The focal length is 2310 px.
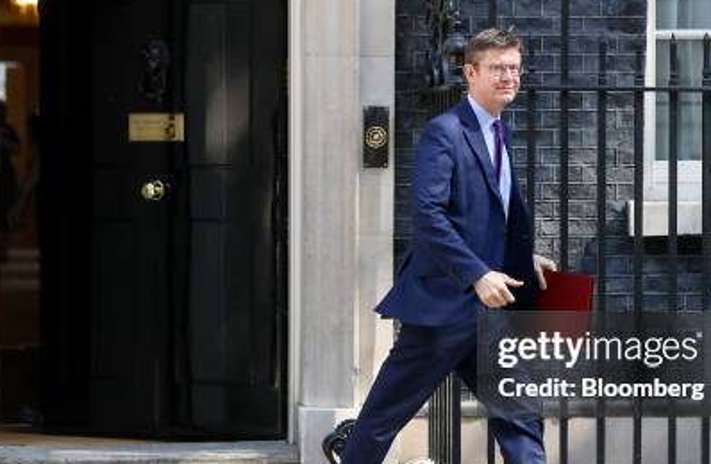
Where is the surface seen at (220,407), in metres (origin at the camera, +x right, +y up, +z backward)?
(-0.59, -0.76, -10.06)

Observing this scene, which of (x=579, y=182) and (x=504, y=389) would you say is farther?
(x=579, y=182)

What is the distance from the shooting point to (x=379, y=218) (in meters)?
9.47

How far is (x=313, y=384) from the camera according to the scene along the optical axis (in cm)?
944

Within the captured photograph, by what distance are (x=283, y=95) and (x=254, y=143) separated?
0.83 feet

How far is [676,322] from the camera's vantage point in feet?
30.2

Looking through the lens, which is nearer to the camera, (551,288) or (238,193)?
(551,288)

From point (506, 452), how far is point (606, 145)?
6.50 ft

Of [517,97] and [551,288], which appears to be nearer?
[551,288]

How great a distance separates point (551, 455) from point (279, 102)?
1.90 metres

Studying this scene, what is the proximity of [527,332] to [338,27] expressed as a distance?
6.01ft

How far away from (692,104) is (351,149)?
1584mm

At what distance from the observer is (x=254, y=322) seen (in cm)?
1005

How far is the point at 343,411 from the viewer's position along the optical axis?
9.40 metres

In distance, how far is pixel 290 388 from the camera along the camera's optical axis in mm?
9820

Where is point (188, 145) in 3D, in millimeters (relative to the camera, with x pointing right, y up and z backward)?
(-727, 377, -10072)

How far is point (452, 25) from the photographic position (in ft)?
29.2

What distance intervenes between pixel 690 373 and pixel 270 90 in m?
2.20

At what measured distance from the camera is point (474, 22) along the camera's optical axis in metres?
9.55

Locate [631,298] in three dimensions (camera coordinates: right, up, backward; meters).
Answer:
(1.15, -0.28, -9.64)

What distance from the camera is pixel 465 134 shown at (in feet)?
25.9
